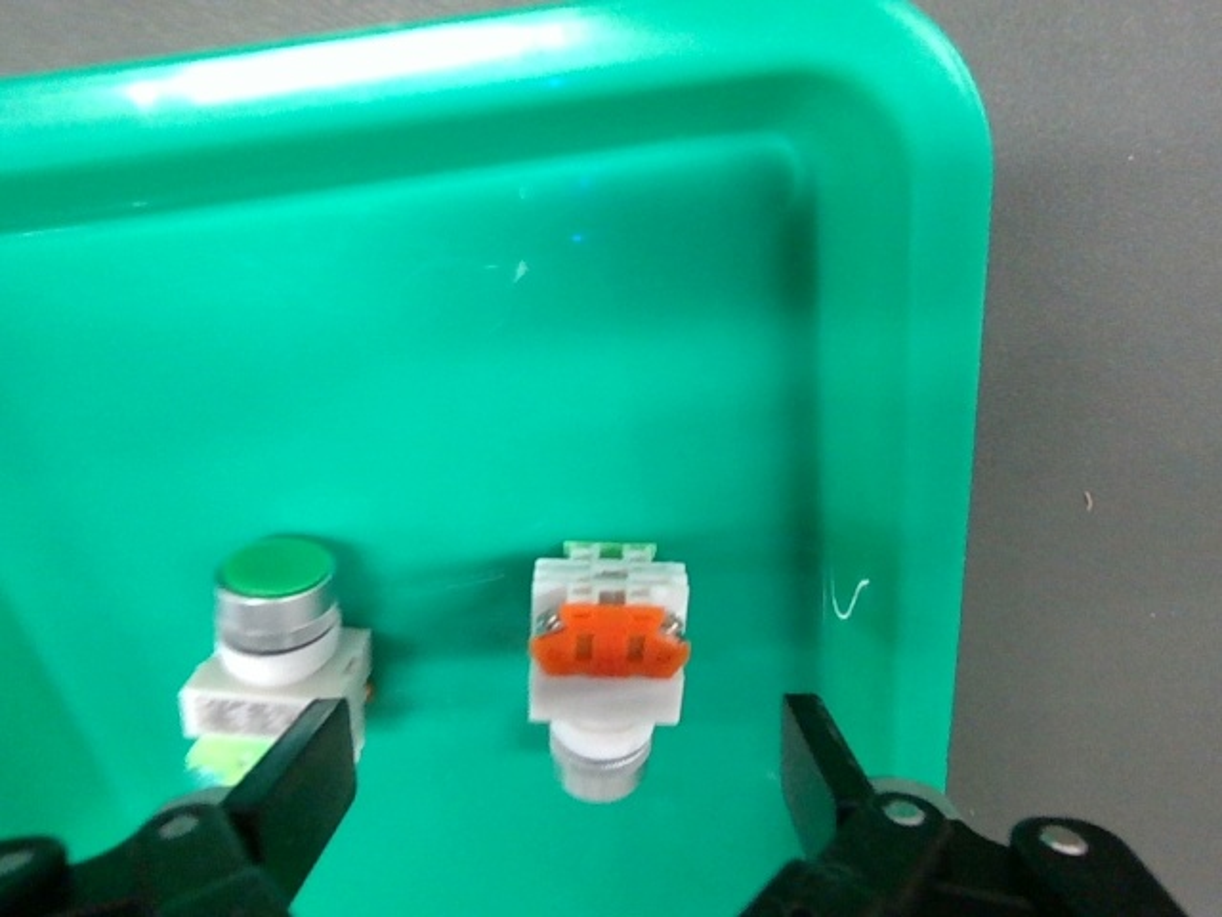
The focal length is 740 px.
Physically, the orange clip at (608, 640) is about 3.6cm in length.
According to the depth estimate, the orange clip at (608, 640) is 17.6cm from the camera.
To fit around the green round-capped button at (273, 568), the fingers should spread 2.7cm.
